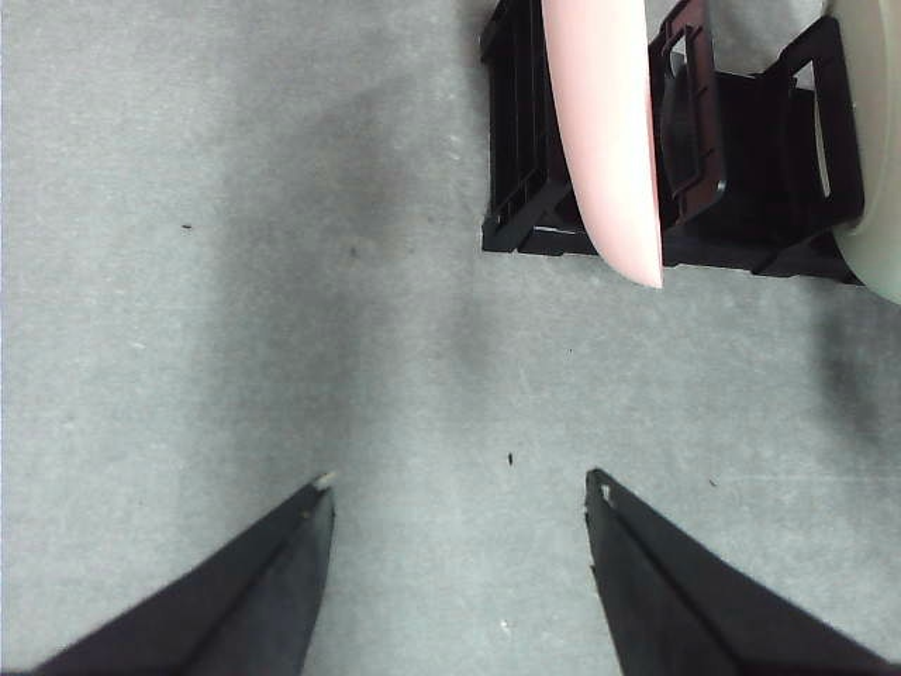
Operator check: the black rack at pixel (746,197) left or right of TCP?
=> Right.
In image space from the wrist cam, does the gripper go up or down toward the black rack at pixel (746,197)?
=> Up.
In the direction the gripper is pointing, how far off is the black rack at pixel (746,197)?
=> 253 millimetres.
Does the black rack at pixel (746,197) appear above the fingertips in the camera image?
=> Yes.
